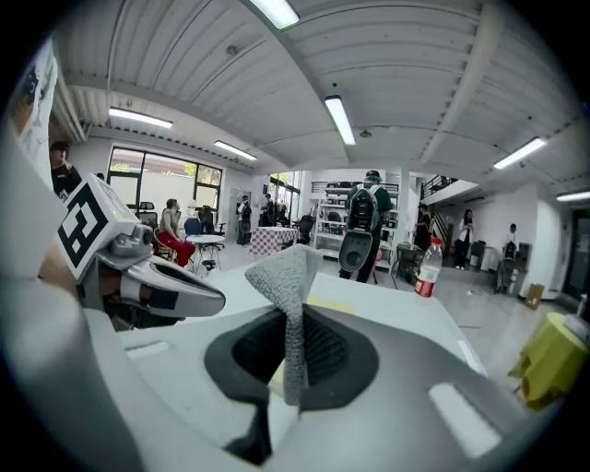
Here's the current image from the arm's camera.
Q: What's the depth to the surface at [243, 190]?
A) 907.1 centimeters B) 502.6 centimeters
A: B
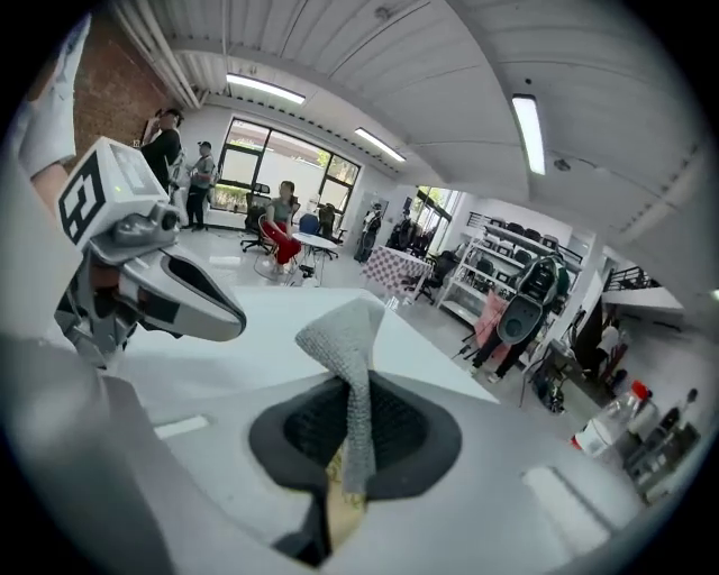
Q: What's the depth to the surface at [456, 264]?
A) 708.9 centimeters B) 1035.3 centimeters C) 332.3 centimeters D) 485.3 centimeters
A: C
